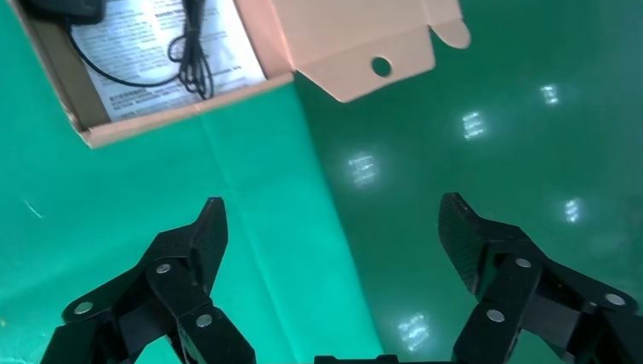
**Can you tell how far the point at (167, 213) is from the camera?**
About 12.9 inches.

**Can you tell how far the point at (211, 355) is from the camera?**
About 2.9 inches.

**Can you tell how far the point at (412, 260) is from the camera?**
About 18.7 inches.

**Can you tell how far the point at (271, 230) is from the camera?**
About 14.9 inches.

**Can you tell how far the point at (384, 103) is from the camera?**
About 18.2 inches.

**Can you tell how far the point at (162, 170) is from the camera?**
About 12.9 inches.

